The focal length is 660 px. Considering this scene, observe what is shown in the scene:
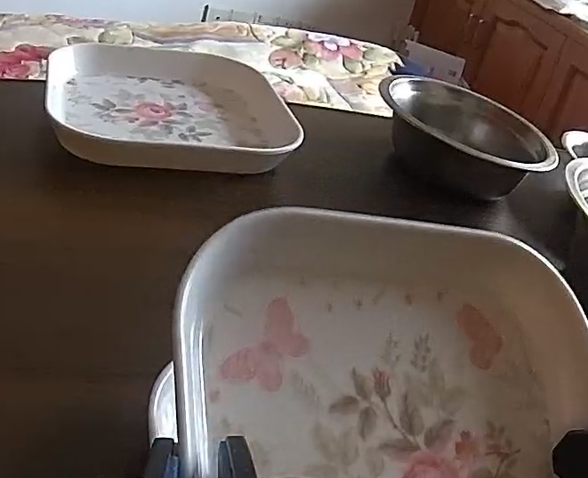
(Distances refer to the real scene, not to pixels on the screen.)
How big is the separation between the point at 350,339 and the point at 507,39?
1.885m

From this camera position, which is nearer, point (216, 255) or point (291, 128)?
point (216, 255)

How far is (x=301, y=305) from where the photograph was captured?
7.63 inches

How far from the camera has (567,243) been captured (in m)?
0.429

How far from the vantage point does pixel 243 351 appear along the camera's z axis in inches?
7.08

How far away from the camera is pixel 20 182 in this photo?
1.009 feet

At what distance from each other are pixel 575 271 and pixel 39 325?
28.8 cm

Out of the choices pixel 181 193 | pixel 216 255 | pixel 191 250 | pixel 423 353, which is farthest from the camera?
pixel 181 193

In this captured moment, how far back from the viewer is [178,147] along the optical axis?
1.085 ft

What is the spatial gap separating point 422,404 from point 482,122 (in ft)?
1.063

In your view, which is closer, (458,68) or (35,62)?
(35,62)

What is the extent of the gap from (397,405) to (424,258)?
0.158 feet

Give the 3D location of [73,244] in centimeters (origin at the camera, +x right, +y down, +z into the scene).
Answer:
(-9.6, 0.1, 27.9)

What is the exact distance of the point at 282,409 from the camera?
175mm

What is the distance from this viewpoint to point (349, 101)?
125.9cm

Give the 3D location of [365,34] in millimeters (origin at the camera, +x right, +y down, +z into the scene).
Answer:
(264, -728, 2289)

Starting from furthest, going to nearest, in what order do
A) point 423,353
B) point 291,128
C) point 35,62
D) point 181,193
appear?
point 35,62, point 291,128, point 181,193, point 423,353

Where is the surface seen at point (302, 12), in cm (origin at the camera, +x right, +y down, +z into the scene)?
(4.4, -77.0, 218.3)

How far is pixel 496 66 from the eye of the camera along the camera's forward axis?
190.1cm

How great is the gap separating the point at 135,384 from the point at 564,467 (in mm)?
148

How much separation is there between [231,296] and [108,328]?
7.8 cm

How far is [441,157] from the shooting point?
0.396 m

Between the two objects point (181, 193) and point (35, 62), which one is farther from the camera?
point (35, 62)
